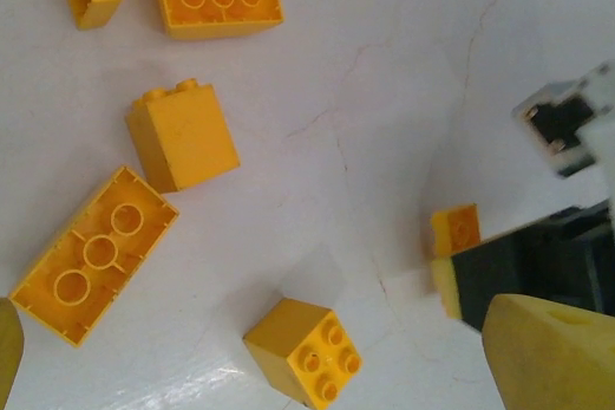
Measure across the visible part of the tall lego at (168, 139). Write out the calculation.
Physical span ≈ 4.1 cm
Opposite edges: (137, 151), (224, 119)
Span in pixels = √((224 - 137)² + (151 - 119)²) = 93 px
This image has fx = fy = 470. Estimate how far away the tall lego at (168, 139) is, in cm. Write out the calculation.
Distance = focal length · physical span / span in pixels = 470 · 4.1 / 93 = 20.7 cm
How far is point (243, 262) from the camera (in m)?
0.233
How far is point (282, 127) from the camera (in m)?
0.256
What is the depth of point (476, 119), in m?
0.345
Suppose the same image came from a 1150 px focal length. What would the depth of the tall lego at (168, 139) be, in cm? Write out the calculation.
Distance = focal length · physical span / span in pixels = 1150 · 4.1 / 93 = 50.7 cm
